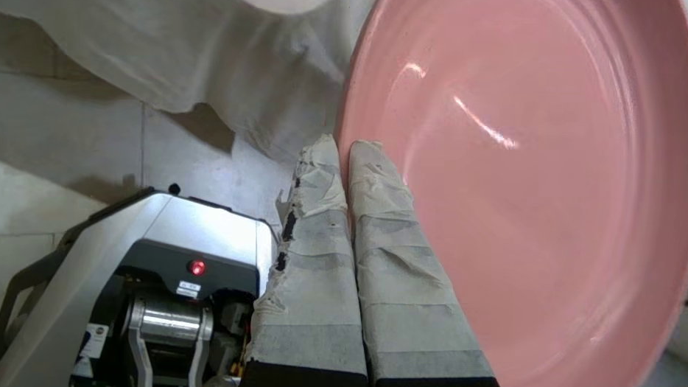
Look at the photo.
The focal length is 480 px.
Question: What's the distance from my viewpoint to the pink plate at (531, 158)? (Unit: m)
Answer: About 0.20 m.

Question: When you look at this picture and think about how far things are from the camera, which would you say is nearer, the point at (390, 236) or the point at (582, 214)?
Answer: The point at (390, 236).

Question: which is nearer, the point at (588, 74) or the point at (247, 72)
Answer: The point at (588, 74).

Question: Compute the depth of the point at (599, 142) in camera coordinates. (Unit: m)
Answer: About 0.21 m.

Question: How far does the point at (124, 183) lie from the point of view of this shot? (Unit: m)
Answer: About 1.02 m.

